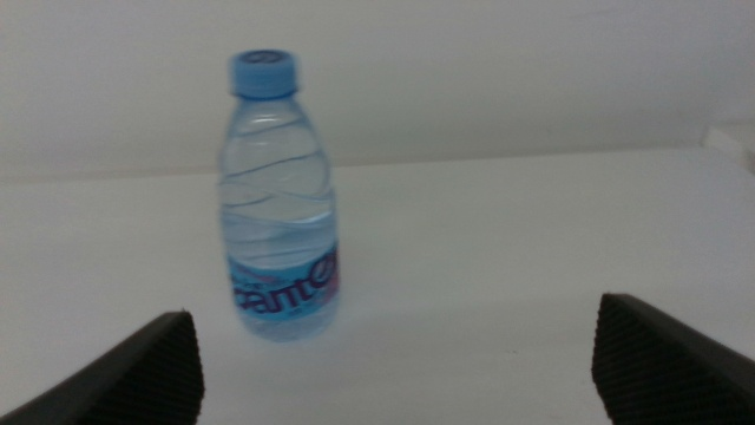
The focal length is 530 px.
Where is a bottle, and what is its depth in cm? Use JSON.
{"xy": [274, 187], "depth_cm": 25.6}
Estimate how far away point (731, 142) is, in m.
0.572
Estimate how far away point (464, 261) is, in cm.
39.4
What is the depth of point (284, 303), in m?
0.290
